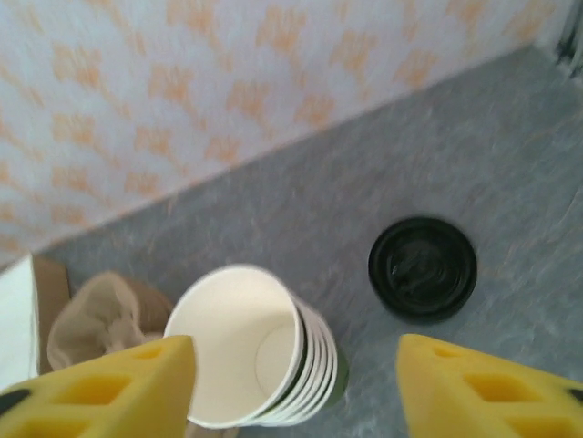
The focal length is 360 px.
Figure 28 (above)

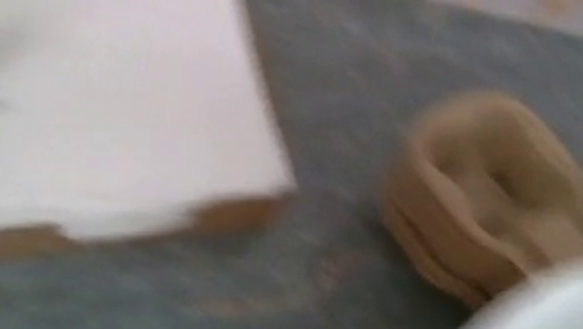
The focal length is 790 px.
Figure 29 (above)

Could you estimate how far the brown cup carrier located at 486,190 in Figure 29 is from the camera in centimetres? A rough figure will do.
52
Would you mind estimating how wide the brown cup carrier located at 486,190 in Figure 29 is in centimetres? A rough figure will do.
12
